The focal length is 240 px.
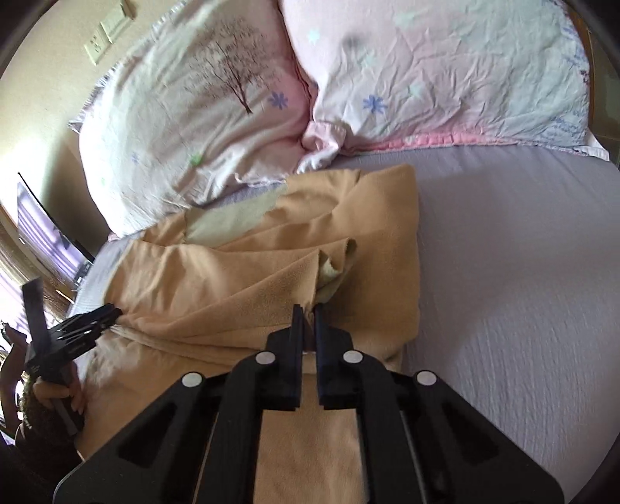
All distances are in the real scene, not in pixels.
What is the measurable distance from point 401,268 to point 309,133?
0.208 meters

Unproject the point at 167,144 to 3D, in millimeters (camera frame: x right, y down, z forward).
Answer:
(-193, -149, 260)

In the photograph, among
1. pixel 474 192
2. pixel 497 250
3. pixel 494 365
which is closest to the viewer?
pixel 494 365

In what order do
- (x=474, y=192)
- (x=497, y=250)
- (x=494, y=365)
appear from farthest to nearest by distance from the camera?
(x=474, y=192) → (x=497, y=250) → (x=494, y=365)

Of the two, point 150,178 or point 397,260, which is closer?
point 397,260

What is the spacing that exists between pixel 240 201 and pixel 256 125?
0.340 feet

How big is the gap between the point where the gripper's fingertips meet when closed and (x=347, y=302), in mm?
24

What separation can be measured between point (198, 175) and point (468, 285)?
33.3 cm

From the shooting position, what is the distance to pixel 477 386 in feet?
0.308

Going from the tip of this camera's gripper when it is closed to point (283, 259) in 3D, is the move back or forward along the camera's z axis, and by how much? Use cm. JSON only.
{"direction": "forward", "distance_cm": 4.7}

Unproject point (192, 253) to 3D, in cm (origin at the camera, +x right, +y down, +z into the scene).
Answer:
(-12.6, 0.1, 23.7)

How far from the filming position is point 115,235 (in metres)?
0.478

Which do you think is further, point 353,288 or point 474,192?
point 474,192

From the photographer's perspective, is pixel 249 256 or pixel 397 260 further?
pixel 249 256

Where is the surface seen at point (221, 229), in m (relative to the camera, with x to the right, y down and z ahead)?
(-0.107, -0.029, 0.277)

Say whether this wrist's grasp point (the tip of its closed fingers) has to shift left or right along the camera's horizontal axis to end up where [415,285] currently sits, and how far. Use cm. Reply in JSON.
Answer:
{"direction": "right", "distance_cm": 6.1}

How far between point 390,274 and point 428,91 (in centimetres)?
19.3

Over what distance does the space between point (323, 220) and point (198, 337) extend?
0.144 metres

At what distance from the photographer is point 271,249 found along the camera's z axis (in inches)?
8.17

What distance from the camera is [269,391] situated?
0.219 feet

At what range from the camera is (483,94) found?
0.154 metres

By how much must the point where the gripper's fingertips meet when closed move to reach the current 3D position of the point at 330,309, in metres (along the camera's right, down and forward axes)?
(0.012, -0.003, 0.010)

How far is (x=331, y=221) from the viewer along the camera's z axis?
0.662ft

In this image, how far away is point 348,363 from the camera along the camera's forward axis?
7.5 centimetres

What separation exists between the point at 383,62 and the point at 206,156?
0.239 metres

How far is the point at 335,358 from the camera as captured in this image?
0.081 meters

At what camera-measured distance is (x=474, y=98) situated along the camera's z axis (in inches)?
6.41
